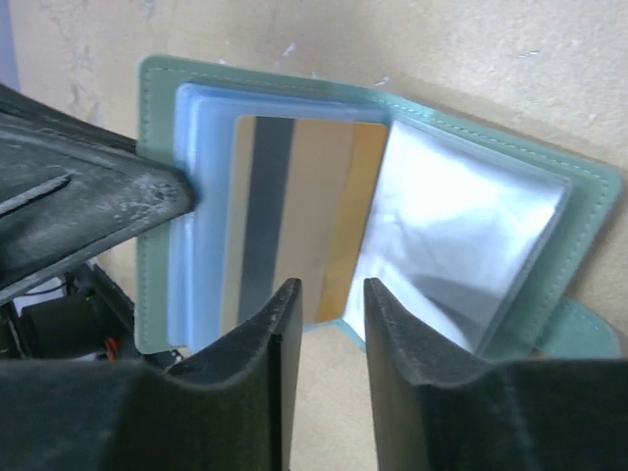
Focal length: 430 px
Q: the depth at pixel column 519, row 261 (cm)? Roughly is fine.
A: Roughly 12 cm from the viewpoint.
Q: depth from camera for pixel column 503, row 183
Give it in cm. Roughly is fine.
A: Roughly 12 cm from the viewpoint.
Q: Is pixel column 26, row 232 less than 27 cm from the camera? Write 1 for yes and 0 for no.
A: 1
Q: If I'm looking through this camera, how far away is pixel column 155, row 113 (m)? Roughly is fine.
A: About 0.12 m.
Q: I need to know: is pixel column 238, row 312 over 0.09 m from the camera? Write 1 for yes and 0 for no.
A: 1
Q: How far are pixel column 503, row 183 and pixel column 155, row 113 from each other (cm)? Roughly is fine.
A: About 10 cm, straight-line.
